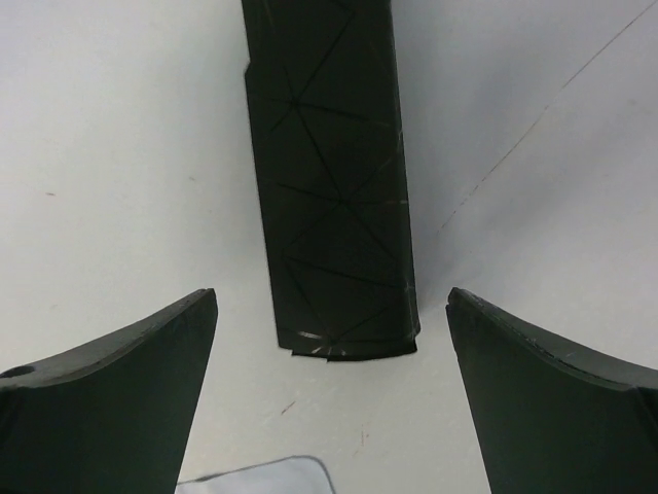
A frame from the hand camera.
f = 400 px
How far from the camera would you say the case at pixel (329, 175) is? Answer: 14.6 cm
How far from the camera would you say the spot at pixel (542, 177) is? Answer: 16.9 cm
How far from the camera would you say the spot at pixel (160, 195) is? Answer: 18.6 cm
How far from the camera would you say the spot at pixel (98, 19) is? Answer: 17.4 cm
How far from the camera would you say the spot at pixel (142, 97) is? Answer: 17.8 cm
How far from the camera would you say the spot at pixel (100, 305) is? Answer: 19.8 cm
